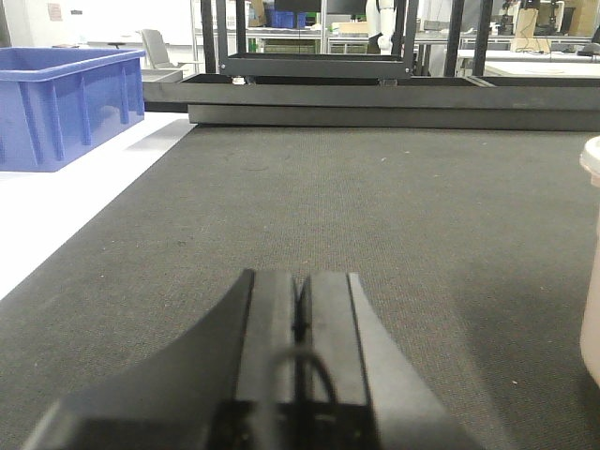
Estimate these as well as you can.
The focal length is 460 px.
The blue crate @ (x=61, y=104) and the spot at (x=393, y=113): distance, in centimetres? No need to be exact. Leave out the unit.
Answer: 61
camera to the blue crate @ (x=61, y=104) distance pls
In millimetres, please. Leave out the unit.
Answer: 769
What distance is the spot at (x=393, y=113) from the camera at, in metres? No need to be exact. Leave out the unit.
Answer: 0.93
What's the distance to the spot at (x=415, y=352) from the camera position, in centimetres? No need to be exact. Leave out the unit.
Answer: 33
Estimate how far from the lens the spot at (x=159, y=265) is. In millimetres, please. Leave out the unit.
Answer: 436
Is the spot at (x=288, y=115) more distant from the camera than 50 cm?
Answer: Yes
